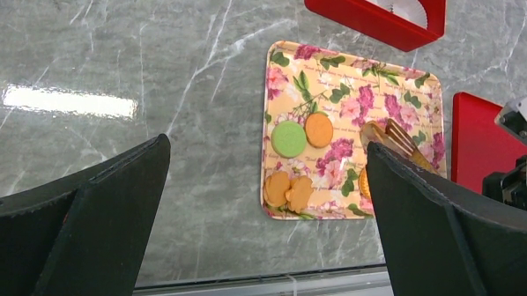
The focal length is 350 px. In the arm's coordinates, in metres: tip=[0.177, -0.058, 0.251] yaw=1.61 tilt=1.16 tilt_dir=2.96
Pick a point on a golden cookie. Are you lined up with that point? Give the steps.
Golden cookie: pixel (318, 123)
Where the gripper would land if it went straight down: (173, 168)
Gap right in the image ≈ 0.169 m
Gap up in the image ≈ 0.060 m
Image right, in the arm's axes = (cos(yaw), sin(yaw)) = (cos(1.61), sin(1.61)) = (-0.039, 0.999)
Image up, in the arm's axes = (-sin(yaw), cos(yaw)) = (-0.999, -0.039)
Move = gap right × image right + gap up × image up = 0.169 × (-0.039, 0.999) + 0.060 × (-0.999, -0.039) = (-0.067, 0.166) m
New position = tip + move = (0.177, -0.058) + (-0.067, 0.166) = (0.110, 0.108) m
Length of the move = √((-0.067)² + 0.166²) = 0.179 m
Lined up (within 0.02 m)? 0.179 ≥ 0.02, so no
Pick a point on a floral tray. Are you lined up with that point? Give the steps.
Floral tray: pixel (310, 79)
Where the gripper would land if it went straight down: (173, 168)
Gap right in the image ≈ 0.163 m
Gap up in the image ≈ 0.119 m
Image right, in the arm's axes = (cos(yaw), sin(yaw)) = (cos(1.61), sin(1.61)) = (-0.039, 0.999)
Image up, in the arm's axes = (-sin(yaw), cos(yaw)) = (-0.999, -0.039)
Move = gap right × image right + gap up × image up = 0.163 × (-0.039, 0.999) + 0.119 × (-0.999, -0.039) = (-0.125, 0.158) m
New position = tip + move = (0.177, -0.058) + (-0.125, 0.158) = (0.052, 0.100) m
Length of the move = √((-0.125)² + 0.158²) = 0.201 m
Lined up (within 0.02 m)? 0.201 ≥ 0.02, so no
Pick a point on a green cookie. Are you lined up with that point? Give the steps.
Green cookie: pixel (288, 135)
Where the gripper would land if it went straight down: (173, 168)
Gap right in the image ≈ 0.129 m
Gap up in the image ≈ 0.043 m
Image right, in the arm's axes = (cos(yaw), sin(yaw)) = (cos(1.61), sin(1.61)) = (-0.039, 0.999)
Image up, in the arm's axes = (-sin(yaw), cos(yaw)) = (-0.999, -0.039)
Move = gap right × image right + gap up × image up = 0.129 × (-0.039, 0.999) + 0.043 × (-0.999, -0.039) = (-0.048, 0.127) m
New position = tip + move = (0.177, -0.058) + (-0.048, 0.127) = (0.129, 0.069) m
Length of the move = √((-0.048)² + 0.127²) = 0.136 m
Lined up (within 0.02 m)? 0.136 ≥ 0.02, so no
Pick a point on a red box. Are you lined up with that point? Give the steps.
Red box: pixel (328, 0)
Where the gripper would land if it went straight down: (173, 168)
Gap right in the image ≈ 0.167 m
Gap up in the image ≈ 0.215 m
Image right, in the arm's axes = (cos(yaw), sin(yaw)) = (cos(1.61), sin(1.61)) = (-0.039, 0.999)
Image up, in the arm's axes = (-sin(yaw), cos(yaw)) = (-0.999, -0.039)
Move = gap right × image right + gap up × image up = 0.167 × (-0.039, 0.999) + 0.215 × (-0.999, -0.039) = (-0.221, 0.158) m
New position = tip + move = (0.177, -0.058) + (-0.221, 0.158) = (-0.044, 0.100) m
Length of the move = √((-0.221)² + 0.158²) = 0.272 m
Lined up (within 0.02 m)? 0.272 ≥ 0.02, so no
